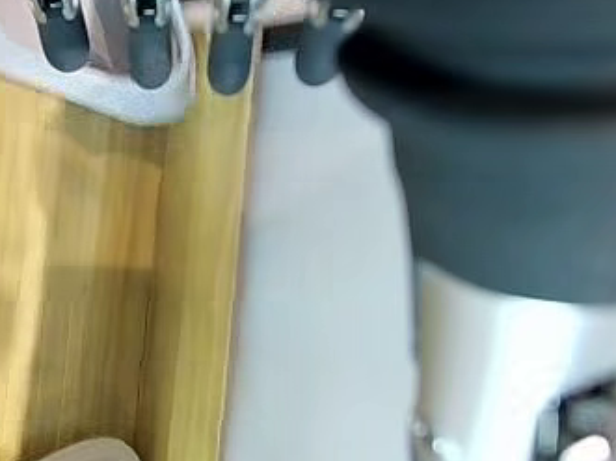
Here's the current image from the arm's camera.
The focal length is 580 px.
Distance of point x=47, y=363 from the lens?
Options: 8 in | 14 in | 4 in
14 in

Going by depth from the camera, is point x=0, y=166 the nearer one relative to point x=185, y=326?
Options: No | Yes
Yes

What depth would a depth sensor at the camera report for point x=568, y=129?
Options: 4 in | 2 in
2 in

